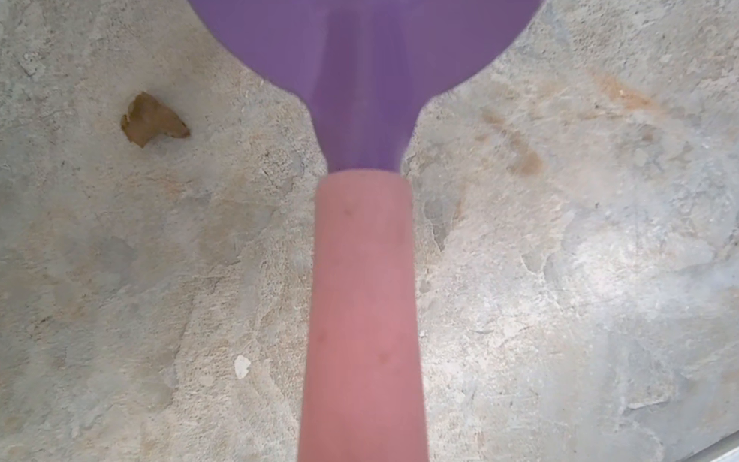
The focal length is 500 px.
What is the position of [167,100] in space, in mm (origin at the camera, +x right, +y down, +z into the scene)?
(-75, -45, 191)

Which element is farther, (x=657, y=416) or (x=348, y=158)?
(x=657, y=416)

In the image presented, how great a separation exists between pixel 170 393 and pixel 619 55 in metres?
0.213

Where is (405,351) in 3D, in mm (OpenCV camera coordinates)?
(5, 18, 77)

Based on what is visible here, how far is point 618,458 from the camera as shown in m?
0.206

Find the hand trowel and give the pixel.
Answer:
[363,21]

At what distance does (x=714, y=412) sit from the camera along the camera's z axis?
20.3 cm

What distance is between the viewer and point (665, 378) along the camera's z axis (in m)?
0.201

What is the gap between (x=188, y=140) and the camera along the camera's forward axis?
0.632 feet

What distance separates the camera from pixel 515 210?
7.63 inches

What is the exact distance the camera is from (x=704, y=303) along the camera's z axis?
198mm

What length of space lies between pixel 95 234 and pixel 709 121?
23.6 centimetres

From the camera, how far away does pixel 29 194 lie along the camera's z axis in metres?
0.196

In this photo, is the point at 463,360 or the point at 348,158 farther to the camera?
the point at 463,360

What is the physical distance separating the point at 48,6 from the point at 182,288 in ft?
0.351

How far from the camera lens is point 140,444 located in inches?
8.16

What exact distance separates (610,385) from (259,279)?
148 mm
